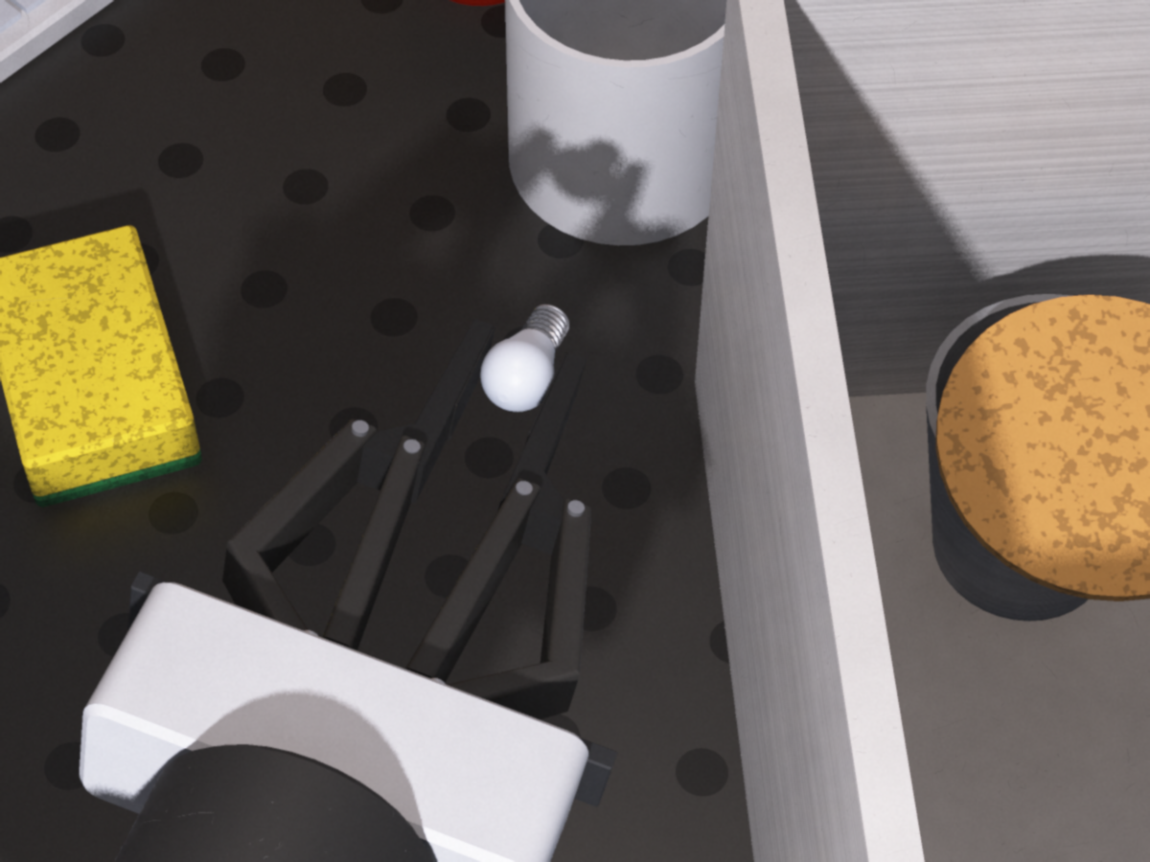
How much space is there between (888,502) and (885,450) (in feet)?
0.070

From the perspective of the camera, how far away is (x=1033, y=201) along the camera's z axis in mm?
808

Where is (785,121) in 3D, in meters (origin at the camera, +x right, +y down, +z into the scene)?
(0.057, -0.084, 0.683)

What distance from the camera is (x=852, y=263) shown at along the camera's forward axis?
829 millimetres

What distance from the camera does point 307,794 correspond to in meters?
0.577

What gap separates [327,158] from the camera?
0.957m

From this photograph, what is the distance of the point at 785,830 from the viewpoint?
715mm

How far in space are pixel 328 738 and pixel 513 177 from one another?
0.385 m

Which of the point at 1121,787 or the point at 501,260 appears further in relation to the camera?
the point at 501,260

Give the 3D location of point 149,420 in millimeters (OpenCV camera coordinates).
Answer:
(-145, -3, 857)

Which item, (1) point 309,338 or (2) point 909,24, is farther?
(1) point 309,338

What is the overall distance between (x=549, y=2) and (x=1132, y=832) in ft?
1.197

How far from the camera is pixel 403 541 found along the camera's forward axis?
34.05 inches

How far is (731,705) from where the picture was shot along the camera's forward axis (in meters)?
0.831

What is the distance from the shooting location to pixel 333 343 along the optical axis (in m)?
0.910

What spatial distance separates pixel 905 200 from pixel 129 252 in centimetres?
28.0
